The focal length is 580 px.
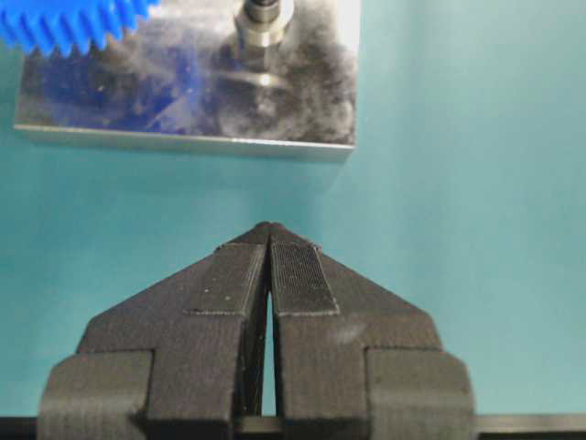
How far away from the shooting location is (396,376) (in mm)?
75

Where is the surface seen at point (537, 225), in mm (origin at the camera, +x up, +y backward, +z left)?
(-5, -279, -122)

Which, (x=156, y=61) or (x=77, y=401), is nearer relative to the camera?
(x=77, y=401)

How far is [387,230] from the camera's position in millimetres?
275

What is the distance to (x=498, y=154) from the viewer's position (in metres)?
0.285

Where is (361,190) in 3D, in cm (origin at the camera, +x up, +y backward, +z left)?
(1.2, -27.8, -3.7)

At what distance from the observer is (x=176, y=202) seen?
0.271 m

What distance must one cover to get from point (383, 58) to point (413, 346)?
0.235m

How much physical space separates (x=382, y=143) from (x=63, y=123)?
14.7 cm

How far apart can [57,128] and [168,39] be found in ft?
0.209

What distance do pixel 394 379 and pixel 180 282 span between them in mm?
45

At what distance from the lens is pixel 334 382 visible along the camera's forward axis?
0.245 feet

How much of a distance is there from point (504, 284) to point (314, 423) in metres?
0.226

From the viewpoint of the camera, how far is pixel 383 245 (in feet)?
0.896

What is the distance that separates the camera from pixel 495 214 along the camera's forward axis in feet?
0.916

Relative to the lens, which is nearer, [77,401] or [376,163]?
[77,401]

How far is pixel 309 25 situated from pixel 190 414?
0.230m

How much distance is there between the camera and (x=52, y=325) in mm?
258

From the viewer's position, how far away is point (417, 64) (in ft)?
0.956

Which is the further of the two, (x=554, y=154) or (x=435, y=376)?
(x=554, y=154)

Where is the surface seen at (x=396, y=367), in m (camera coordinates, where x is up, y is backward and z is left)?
(-0.020, -0.076, -0.015)
